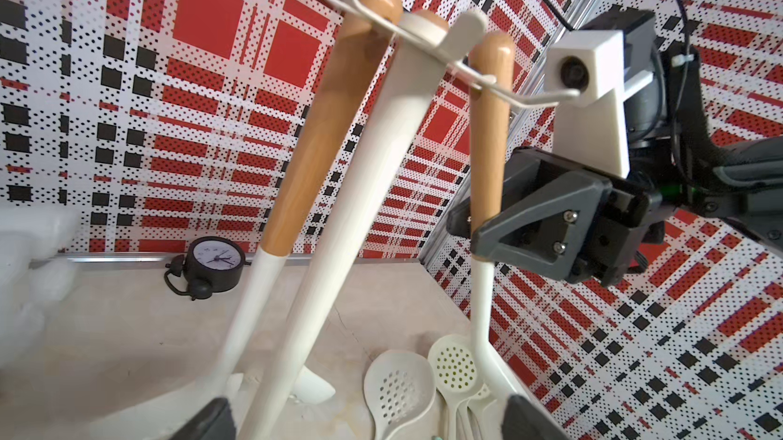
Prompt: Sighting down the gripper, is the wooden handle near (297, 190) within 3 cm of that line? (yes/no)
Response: No

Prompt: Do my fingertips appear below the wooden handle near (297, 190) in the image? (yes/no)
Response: Yes

